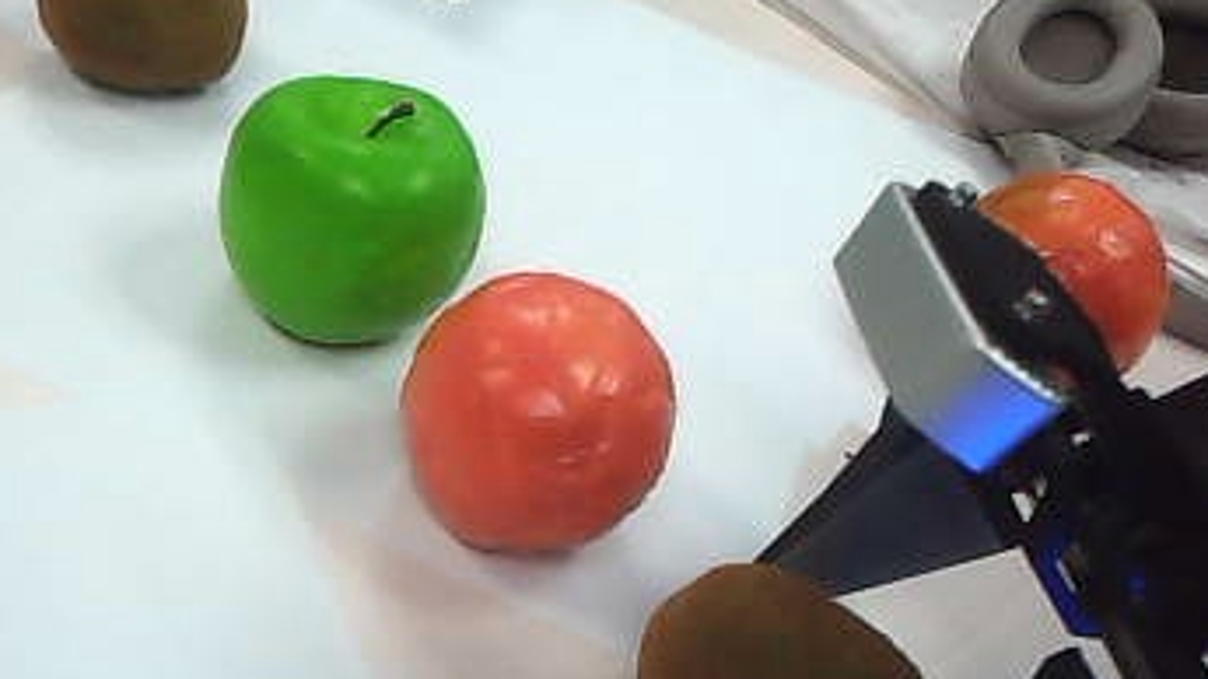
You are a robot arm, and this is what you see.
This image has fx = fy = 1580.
(1) open gripper how much for the apple at column 351, row 204, in millimeters?
Solution: around 78 mm
(2) Find the depth of the apple at column 351, row 204. Report lengths in millimeters.
Solution: around 449 mm
